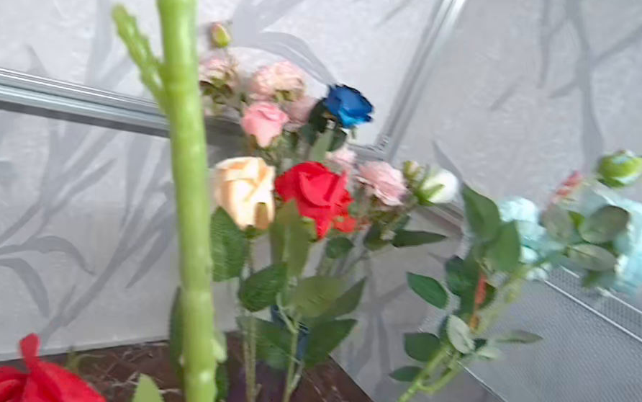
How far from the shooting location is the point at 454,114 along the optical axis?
3.186ft

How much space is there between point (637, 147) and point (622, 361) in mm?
276

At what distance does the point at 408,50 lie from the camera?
38.39 inches

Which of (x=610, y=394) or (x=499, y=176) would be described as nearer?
(x=610, y=394)

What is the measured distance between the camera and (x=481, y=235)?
1.470 feet

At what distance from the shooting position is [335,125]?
2.274ft

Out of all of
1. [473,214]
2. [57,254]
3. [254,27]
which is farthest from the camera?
[254,27]

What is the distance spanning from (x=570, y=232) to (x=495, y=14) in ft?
1.951

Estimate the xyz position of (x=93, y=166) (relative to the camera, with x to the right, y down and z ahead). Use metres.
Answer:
(-0.326, -0.046, 0.640)

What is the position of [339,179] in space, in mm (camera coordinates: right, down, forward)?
(10, -15, 384)

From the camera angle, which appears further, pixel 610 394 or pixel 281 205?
pixel 610 394

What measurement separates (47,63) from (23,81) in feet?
0.181

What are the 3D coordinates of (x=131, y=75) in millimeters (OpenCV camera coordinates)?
(-259, -161, 624)

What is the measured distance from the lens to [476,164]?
93.9 centimetres

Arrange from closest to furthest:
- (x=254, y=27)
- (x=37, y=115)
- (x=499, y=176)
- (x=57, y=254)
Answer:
(x=37, y=115)
(x=57, y=254)
(x=254, y=27)
(x=499, y=176)

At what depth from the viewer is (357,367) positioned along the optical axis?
3.499 feet

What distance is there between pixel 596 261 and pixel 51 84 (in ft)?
1.836

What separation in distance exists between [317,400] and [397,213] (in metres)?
0.366

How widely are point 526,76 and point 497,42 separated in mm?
79

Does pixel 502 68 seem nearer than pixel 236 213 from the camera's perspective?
No

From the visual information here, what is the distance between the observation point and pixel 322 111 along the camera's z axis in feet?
2.181

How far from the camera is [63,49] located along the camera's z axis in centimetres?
54.9

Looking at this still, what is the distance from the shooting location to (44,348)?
2.284 feet
